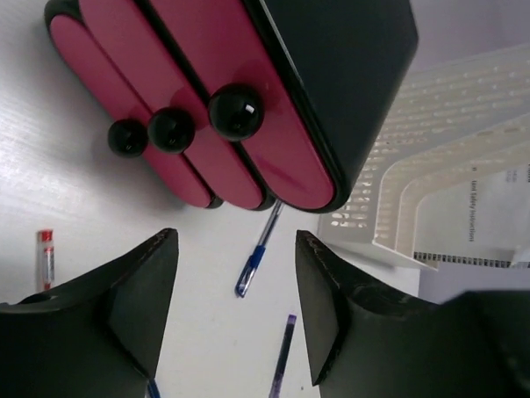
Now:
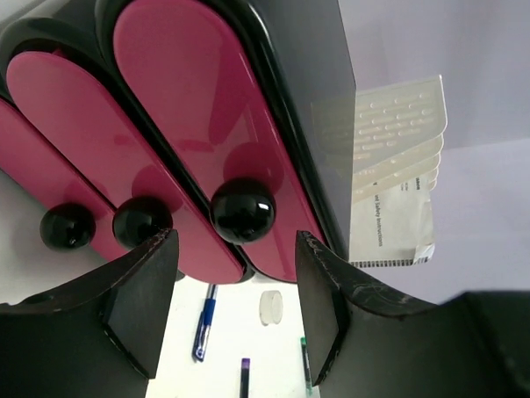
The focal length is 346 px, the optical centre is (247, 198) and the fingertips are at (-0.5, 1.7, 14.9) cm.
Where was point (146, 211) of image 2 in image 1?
[172, 117]
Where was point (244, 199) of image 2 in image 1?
[234, 99]
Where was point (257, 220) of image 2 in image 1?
[242, 118]
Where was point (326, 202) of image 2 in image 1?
[317, 115]
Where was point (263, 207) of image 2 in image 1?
[249, 108]
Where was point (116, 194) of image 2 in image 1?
[154, 105]
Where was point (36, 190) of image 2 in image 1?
[108, 105]
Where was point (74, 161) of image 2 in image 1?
[127, 76]
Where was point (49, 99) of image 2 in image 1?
[105, 19]
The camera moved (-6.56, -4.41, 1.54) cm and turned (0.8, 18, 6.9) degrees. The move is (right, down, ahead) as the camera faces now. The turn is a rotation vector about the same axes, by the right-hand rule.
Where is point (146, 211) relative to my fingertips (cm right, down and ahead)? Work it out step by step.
Match in image 1: (172, 117)
Lens distortion: small
Corrected for the turn = (172, 117) rotated by (-0.8, -18, -6.9) degrees = (35, 129)
Parallax in x = 35 − 146 = -111 px
Pixels from centre = 35 − 247 = -212 px
Depth = (focal length × move right − pixels from centre × move ahead) ÷ parallax = (346 × (-6.56) − (-212) × 1.54) ÷ (-111) = (-2269.76 − (-326.48)) ÷ (-111) = -1943.28 ÷ (-111) = 17.5 cm
Right of the camera = (x − centre x) × depth ÷ focal length = (146 − 247) × 17.5 ÷ 346 = -5.1 cm
Down from the camera = (y − centre y) × depth ÷ focal length = (211 − 198) × 17.5 ÷ 346 = 0.7 cm
Offset = (right, down, depth) − fingertips = (-5.1, 0.7, 17.5) − (-0.5, 1.7, 14.9) = (-4.6, -1.0, 2.6) cm
Between the fingers? no
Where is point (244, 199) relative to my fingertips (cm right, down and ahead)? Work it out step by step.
Match in image 1: (234, 99)
Lens distortion: small
Corrected for the turn = (234, 99) rotated by (-0.8, -18, -6.9) degrees = (108, 107)
Parallax in x = 108 − 244 = -136 px
Pixels from centre = 108 − 247 = -139 px
Depth = (focal length × move right − pixels from centre × move ahead) ÷ parallax = (346 × (-6.56) − (-139) × 1.54) ÷ (-136) = (-2269.76 − (-214.06)) ÷ (-136) = -2055.7 ÷ (-136) = 15.1 cm
Right of the camera = (x − centre x) × depth ÷ focal length = (244 − 247) × 15.1 ÷ 346 = -0.1 cm
Down from the camera = (y − centre y) × depth ÷ focal length = (199 − 198) × 15.1 ÷ 346 = 0.0 cm
Offset = (right, down, depth) − fingertips = (-0.1, 0.0, 15.1) − (-0.5, 1.7, 14.9) = (0.4, -1.7, 0.2) cm
Between the fingers? maybe
